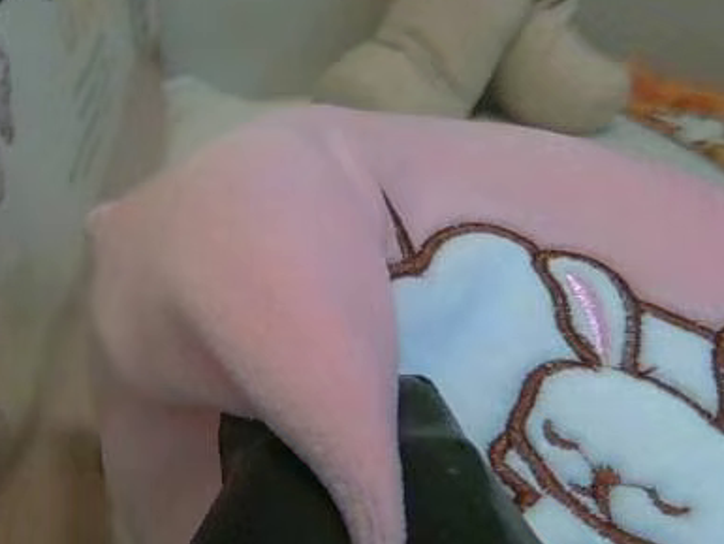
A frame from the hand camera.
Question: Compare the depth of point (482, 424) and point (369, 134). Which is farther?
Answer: point (369, 134)

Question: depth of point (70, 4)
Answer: 61.4cm

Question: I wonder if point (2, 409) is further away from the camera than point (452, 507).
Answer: yes

